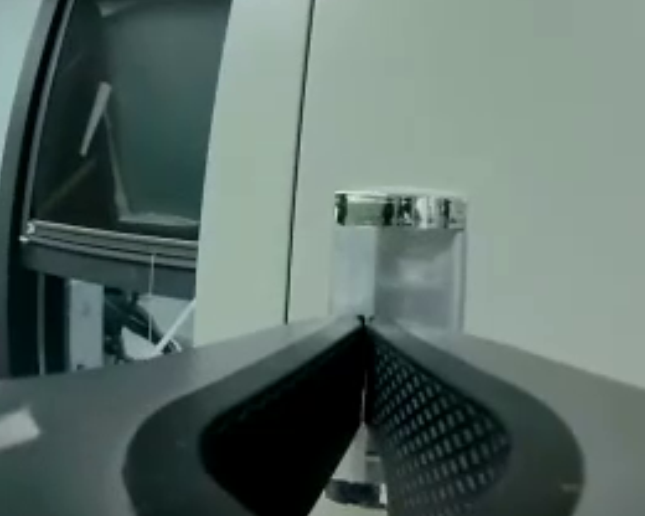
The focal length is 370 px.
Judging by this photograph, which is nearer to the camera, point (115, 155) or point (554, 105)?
point (554, 105)

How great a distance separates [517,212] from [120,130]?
4.221ft

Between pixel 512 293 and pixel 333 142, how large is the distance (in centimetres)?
7.4

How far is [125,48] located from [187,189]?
489 millimetres

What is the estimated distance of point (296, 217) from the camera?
11.8cm

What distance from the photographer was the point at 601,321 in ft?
0.356

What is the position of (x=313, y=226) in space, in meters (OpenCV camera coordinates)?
(-0.003, -0.009, 0.117)

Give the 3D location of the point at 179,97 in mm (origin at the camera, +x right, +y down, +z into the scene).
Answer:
(-437, -451, 1020)

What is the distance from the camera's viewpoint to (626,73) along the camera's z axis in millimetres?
97

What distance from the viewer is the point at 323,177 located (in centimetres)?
11.5

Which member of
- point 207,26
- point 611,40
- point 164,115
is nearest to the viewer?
point 611,40

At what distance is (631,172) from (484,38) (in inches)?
2.78

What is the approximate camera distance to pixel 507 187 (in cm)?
10.8

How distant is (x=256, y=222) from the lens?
11.9 cm

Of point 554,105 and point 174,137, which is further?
point 174,137

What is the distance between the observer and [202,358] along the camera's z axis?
0.091m

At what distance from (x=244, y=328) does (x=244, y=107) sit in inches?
2.81

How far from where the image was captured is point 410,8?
10.6 centimetres

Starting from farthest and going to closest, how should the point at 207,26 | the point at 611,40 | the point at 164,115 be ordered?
1. the point at 164,115
2. the point at 207,26
3. the point at 611,40

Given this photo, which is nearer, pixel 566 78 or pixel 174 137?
pixel 566 78

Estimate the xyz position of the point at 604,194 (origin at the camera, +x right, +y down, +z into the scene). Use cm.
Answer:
(9.3, -1.6, 10.4)

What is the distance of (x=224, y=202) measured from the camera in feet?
0.395

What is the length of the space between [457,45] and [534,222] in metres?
0.064
